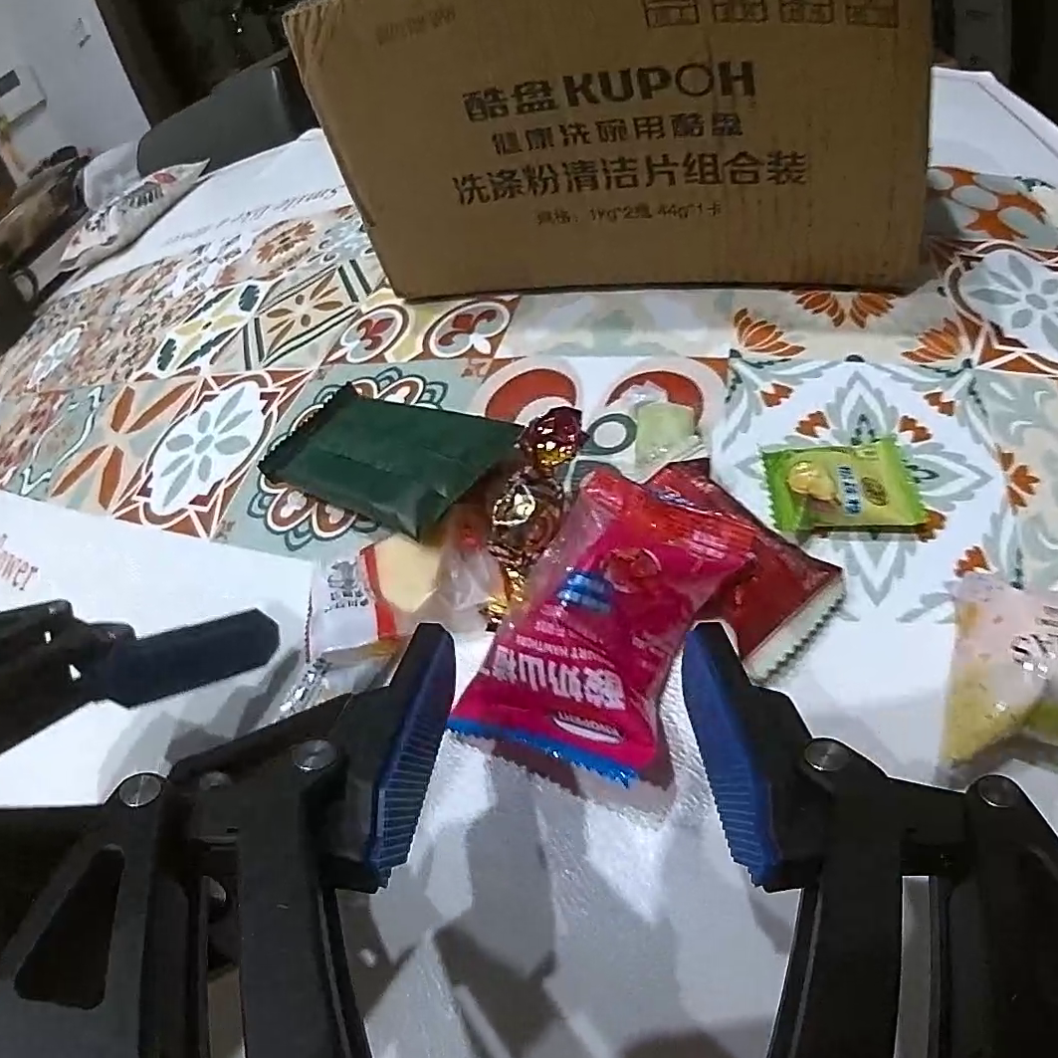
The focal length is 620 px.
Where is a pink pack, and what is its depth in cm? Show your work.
Pixel: (571, 674)
Endpoints: (545, 751), (664, 499)
Span in pixels = √((664 − 545)² + (751 − 499)²) = 279 px
Actual span ≈ 6.1 cm
Depth = focal length × actual span / span in pixels = 620 × 6.1 / 279 = 13.6 cm
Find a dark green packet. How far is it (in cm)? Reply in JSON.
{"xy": [389, 463], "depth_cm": 18.8}
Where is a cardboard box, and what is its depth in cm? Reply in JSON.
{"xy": [666, 95], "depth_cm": 17.5}
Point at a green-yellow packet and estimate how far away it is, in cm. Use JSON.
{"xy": [859, 485], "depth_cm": 15.2}
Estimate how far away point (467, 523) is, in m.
0.174
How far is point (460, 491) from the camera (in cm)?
17.3
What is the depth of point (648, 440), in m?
0.184
